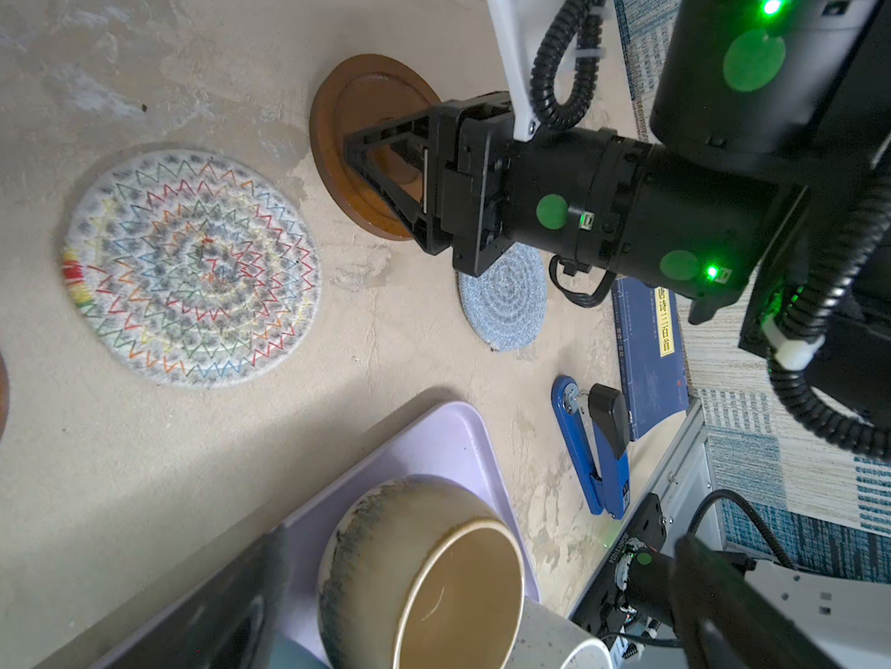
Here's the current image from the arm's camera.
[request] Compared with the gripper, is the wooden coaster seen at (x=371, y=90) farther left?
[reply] yep
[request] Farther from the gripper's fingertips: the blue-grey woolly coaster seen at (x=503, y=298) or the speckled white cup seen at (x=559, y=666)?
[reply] the blue-grey woolly coaster
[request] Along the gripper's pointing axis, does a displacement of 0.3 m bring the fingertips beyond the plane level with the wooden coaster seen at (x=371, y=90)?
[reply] yep
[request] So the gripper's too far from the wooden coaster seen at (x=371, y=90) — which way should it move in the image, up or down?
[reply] up
